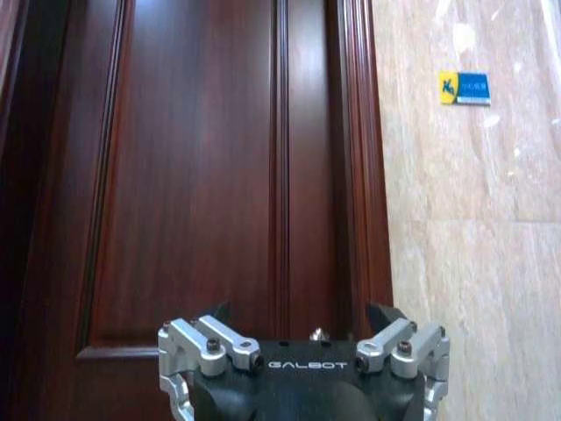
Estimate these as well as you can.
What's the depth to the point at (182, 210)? 0.652 m
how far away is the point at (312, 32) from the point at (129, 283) 0.643 m
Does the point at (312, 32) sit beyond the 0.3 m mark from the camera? yes
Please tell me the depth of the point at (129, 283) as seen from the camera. 0.611 m
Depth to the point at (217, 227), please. 0.650 m
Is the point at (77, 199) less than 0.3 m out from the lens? no
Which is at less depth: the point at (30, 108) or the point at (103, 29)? the point at (30, 108)
